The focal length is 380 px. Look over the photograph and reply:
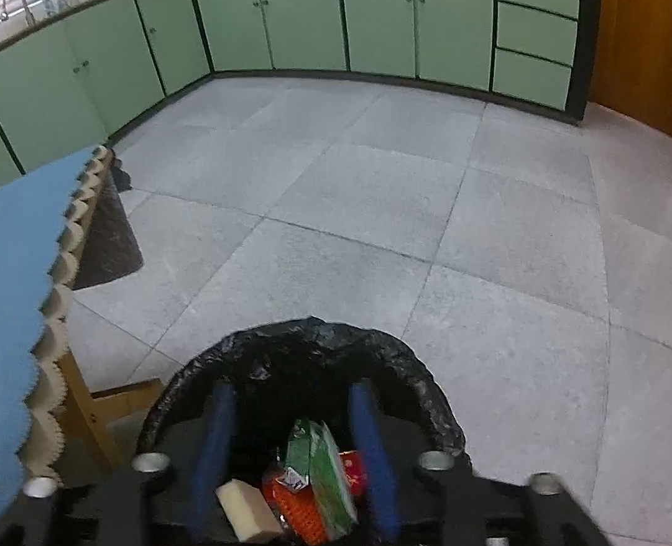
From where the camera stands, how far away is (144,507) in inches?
2.20

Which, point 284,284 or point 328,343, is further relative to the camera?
point 284,284

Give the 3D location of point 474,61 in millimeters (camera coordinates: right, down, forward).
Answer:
(671, -988, 1517)

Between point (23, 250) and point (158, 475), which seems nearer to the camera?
point (158, 475)

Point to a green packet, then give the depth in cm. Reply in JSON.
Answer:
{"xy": [323, 465], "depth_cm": 45.9}

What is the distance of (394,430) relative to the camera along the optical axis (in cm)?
9.0

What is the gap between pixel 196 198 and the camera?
47.53 inches

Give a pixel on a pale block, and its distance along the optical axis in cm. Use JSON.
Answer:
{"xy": [248, 509], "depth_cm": 44.5}

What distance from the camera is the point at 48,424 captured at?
16.8 cm

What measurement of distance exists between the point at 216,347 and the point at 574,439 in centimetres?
69.3

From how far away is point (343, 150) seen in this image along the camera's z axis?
134.3 cm

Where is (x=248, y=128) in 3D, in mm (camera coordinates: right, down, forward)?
(-364, -634, 1550)

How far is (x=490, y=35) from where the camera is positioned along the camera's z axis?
54.48 inches

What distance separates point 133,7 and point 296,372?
2.066 meters

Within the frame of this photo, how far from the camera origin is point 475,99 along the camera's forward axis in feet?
5.424

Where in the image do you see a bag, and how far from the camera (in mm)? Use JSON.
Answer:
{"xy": [323, 341], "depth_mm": 438}

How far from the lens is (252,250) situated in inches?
39.61

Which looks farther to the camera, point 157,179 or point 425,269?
point 157,179

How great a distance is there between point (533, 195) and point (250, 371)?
1.075 metres

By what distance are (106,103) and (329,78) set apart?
1.190 m
